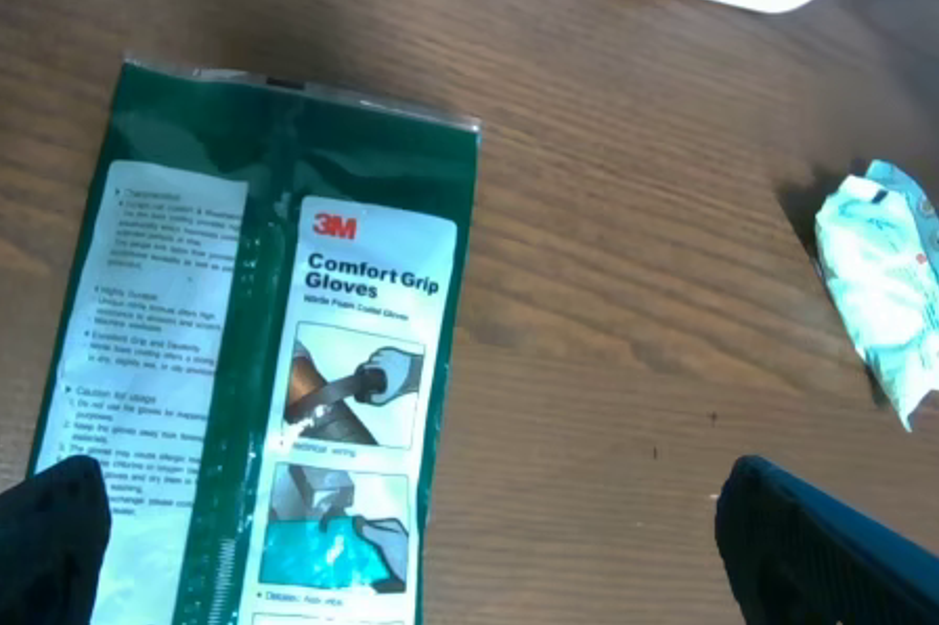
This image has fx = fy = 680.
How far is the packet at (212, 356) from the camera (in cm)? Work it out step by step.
Actual span ≈ 13.3 cm
Opposite edges: (58, 336), (442, 386)
Span in pixels = √((442 − 58)² + (386 − 336)²) = 387 px
Depth = focal length × actual span ÷ span in pixels = 680 × 13.3 ÷ 387 = 23.4 cm
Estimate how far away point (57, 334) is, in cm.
22.9
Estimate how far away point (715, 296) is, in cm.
33.6
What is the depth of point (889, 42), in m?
0.430
